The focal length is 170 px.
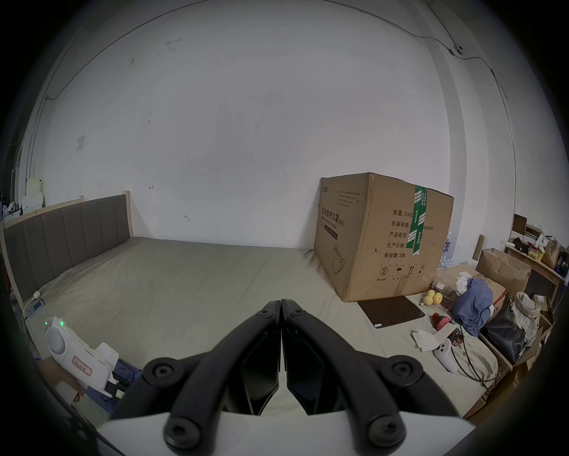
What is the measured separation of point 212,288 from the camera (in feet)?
2.047

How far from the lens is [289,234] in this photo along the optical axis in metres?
1.163

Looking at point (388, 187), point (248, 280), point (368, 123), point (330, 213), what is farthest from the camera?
point (368, 123)

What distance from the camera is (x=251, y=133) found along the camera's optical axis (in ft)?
3.198

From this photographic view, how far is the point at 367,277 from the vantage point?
23.13 inches

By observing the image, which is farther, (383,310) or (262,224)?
(262,224)

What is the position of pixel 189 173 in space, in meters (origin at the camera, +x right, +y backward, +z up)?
(-0.657, -1.010, 0.378)

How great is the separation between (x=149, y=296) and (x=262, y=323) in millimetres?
682

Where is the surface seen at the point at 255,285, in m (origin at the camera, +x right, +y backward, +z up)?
(-0.127, -0.687, -0.241)

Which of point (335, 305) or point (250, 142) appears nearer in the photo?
point (335, 305)

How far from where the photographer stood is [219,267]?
801 mm

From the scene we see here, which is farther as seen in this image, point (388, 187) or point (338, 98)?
point (338, 98)

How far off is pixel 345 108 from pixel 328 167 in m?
0.472

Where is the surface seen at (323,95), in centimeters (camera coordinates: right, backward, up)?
(27.0, -91.9, 92.4)

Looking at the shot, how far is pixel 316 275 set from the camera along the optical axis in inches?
32.15

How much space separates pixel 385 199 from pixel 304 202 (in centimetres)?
64.4

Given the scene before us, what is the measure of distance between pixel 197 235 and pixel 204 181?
387 millimetres

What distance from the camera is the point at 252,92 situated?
892 millimetres

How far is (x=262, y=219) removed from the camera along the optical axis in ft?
3.693

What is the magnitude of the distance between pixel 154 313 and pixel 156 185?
100.1cm

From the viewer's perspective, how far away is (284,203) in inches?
43.66

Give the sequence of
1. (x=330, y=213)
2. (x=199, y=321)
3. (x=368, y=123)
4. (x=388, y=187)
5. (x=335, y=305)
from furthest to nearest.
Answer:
(x=368, y=123) → (x=330, y=213) → (x=335, y=305) → (x=388, y=187) → (x=199, y=321)

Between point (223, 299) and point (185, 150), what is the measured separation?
3.320 ft
